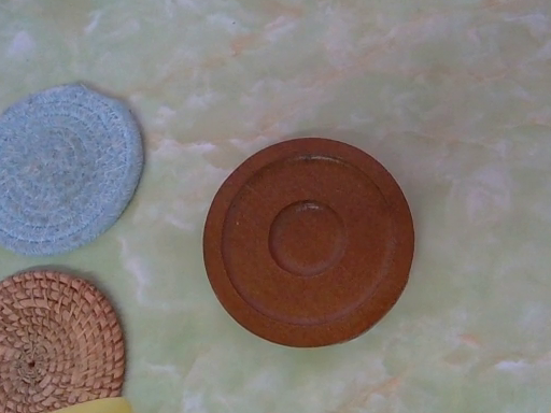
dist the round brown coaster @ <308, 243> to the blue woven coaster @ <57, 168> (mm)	158
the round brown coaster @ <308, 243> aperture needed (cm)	11
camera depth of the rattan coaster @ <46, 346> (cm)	23
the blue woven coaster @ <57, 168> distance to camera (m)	0.24
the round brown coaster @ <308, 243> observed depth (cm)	22
